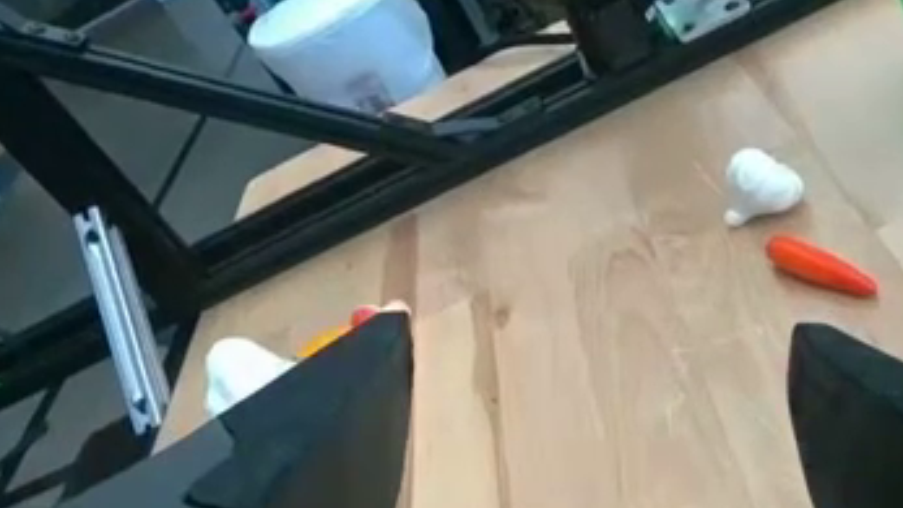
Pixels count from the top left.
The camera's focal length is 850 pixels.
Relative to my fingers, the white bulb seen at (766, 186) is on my right.
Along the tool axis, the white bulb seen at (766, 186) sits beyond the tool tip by 11 in.
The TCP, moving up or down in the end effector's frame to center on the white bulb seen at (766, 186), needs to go 3 in down.
